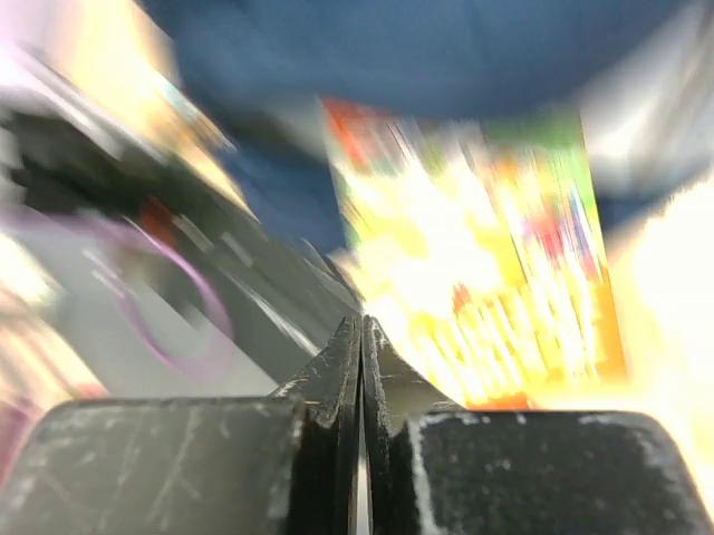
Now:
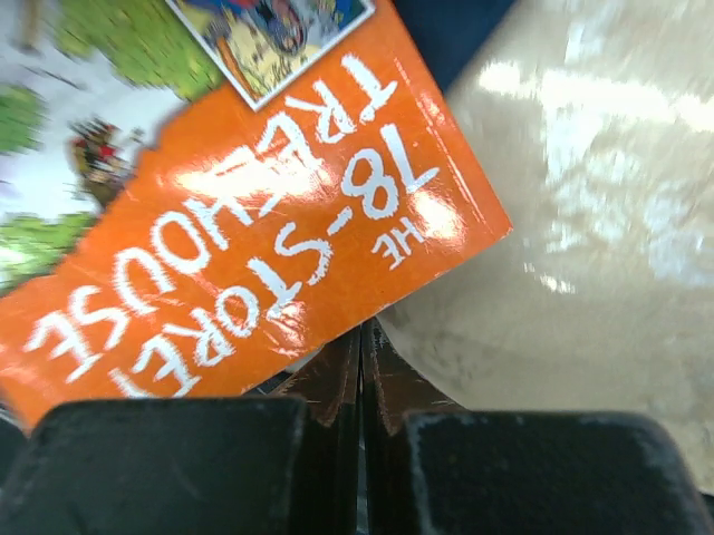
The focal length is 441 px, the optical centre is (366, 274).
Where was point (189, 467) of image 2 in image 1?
on the gripper
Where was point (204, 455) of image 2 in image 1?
on the gripper
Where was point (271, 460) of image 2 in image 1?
on the gripper
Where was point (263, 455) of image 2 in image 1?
on the gripper
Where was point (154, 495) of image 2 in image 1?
on the gripper
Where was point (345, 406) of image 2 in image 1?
on the gripper
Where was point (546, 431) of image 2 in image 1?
on the gripper
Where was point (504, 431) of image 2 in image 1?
on the gripper
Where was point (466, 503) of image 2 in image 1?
on the gripper
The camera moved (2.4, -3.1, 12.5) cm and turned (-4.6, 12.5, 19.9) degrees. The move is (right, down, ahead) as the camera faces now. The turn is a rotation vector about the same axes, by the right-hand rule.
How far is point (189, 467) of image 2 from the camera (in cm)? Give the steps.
Same point in image 1: it moves with the camera, so can't triangulate
Depth ~ 3.1 cm
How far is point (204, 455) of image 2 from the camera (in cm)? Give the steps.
Same point in image 1: it moves with the camera, so can't triangulate
Depth ~ 3.2 cm
